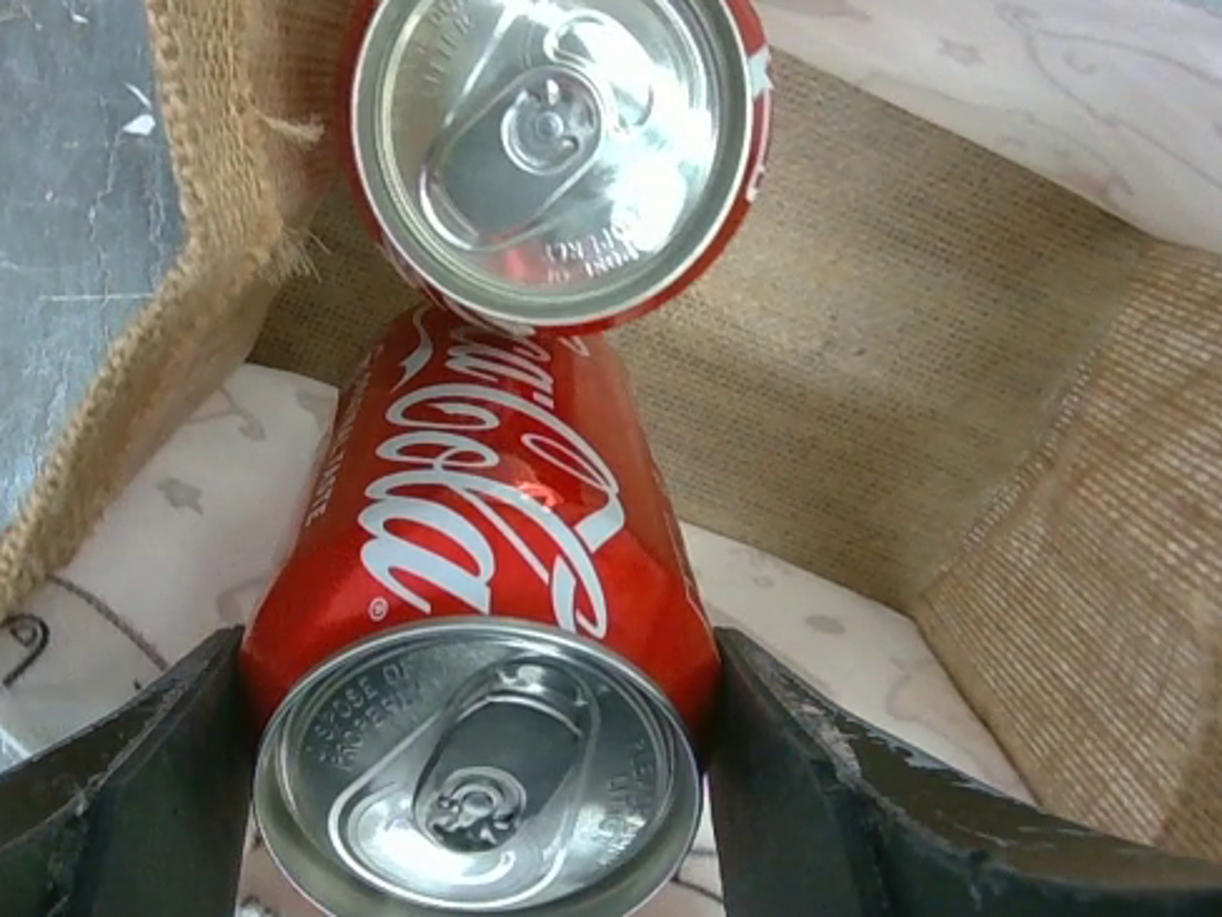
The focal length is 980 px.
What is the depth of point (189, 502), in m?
0.17
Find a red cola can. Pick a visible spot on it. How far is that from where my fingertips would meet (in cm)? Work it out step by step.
Where the fingertips would meet: at (483, 641), depth ≈ 14.9 cm
Red cola can: at (559, 83), depth ≈ 12.8 cm
Forward = object depth - fingertip depth = 12.8 - 14.9 = -2.1 cm
Right of the fingertips ≈ 1.0 cm
Down from the fingertips ≈ -7.6 cm
Straight-line distance = √(forward² + right² + down²) = √((-2.1)² + 1.0² + (-7.6)²) = 7.9 cm
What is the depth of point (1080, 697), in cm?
19.0
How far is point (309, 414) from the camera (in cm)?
23.4
